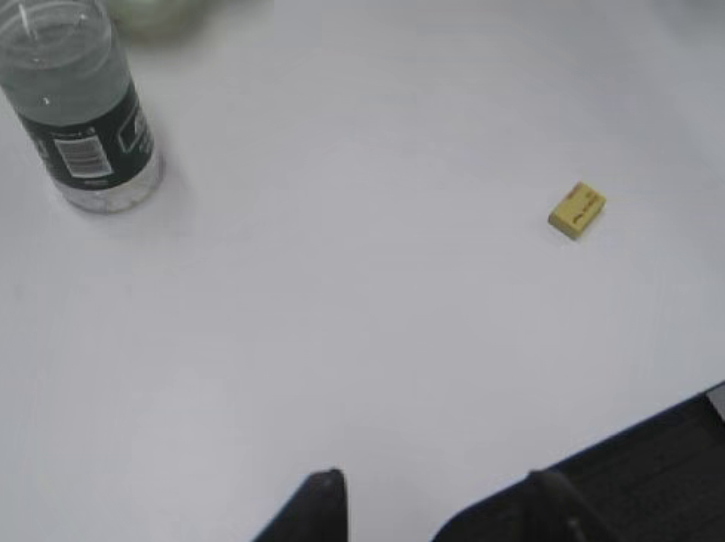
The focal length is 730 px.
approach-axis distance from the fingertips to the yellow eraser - 34.3 cm
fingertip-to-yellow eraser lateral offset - 9.5 cm right
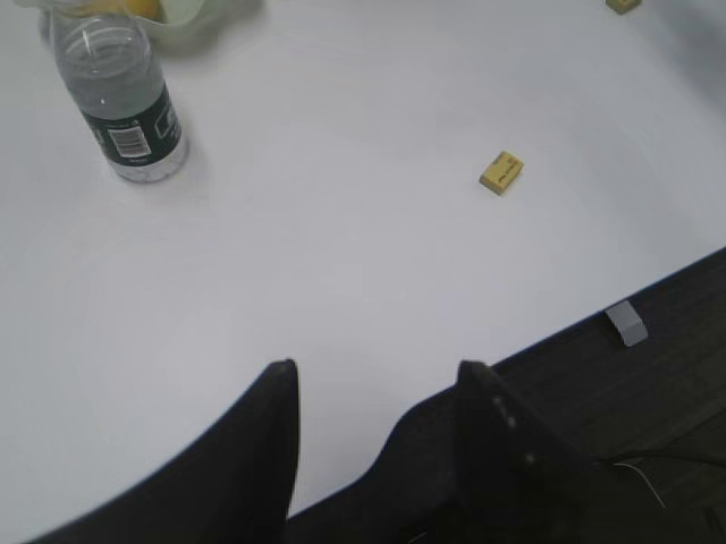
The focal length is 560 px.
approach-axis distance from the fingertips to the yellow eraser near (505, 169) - 34.2 cm
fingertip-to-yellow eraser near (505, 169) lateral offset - 10.9 cm right
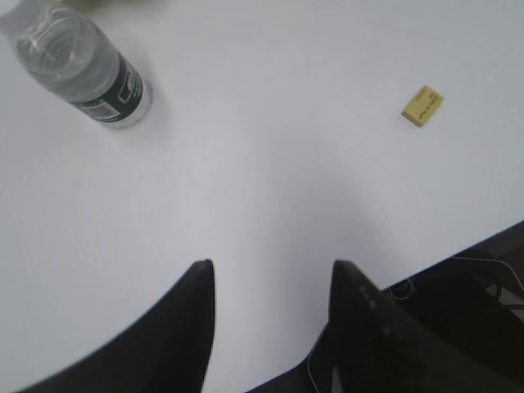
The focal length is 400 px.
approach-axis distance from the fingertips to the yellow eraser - 26.6 cm
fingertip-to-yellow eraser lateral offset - 14.4 cm right
